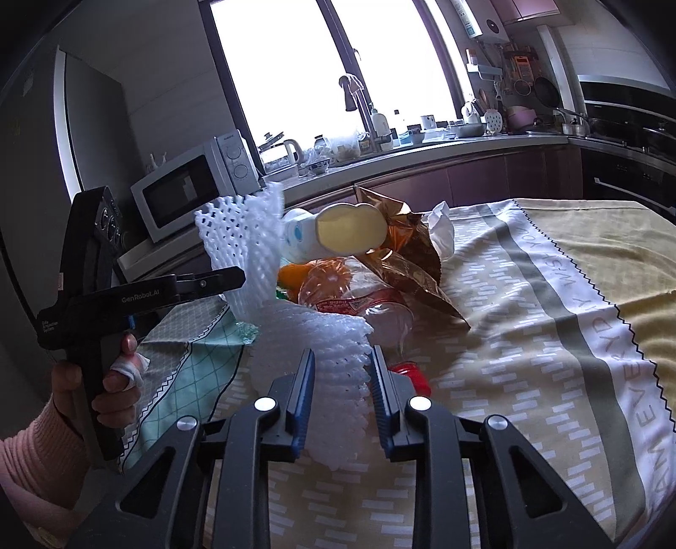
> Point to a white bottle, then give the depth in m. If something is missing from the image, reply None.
(338, 232), 0.195 m
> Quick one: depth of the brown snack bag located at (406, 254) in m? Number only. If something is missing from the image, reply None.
0.196
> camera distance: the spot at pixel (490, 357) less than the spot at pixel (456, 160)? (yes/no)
yes
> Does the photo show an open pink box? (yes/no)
no
